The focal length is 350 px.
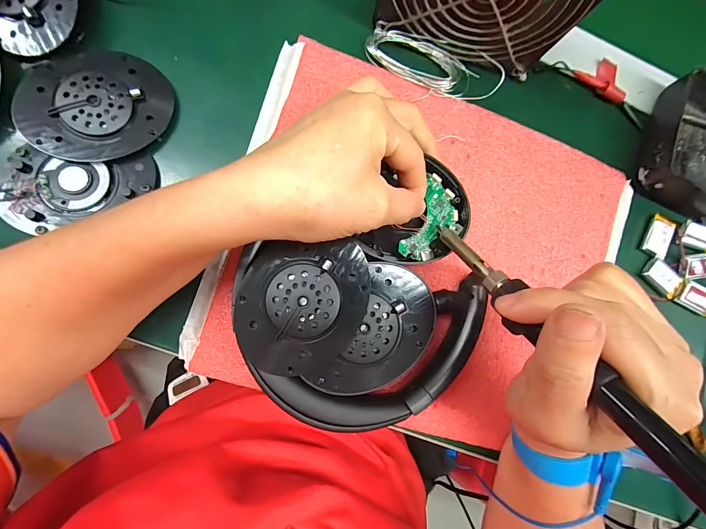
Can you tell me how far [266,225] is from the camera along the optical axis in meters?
0.155

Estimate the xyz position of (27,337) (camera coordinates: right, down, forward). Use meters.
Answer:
(-0.150, 0.034, 0.161)

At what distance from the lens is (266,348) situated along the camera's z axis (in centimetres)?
19.7

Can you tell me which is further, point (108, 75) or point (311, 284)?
point (108, 75)

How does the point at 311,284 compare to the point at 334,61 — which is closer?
the point at 311,284

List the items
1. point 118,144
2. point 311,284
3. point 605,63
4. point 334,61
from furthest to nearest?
point 605,63 → point 334,61 → point 118,144 → point 311,284

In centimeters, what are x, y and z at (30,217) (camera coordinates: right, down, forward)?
(-18.7, -2.7, 20.2)

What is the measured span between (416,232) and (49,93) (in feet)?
0.788

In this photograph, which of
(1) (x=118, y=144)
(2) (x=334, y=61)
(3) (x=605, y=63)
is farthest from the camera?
(3) (x=605, y=63)

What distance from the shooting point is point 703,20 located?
503 millimetres

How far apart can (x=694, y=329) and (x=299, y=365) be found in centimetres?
34.1

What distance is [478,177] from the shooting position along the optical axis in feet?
0.825

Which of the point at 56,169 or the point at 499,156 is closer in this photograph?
the point at 56,169

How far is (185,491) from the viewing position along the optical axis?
191 mm

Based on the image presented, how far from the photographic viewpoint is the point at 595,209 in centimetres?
26.4

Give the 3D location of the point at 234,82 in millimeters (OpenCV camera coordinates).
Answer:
(-81, -125, 239)

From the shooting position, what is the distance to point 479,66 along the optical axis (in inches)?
10.21

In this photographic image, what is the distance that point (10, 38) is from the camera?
0.208 metres

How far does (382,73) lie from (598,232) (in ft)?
0.654

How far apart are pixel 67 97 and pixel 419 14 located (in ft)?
0.741

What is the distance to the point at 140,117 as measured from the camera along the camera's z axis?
0.222 m

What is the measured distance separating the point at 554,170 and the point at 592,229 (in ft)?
0.175

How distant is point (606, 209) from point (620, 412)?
191mm
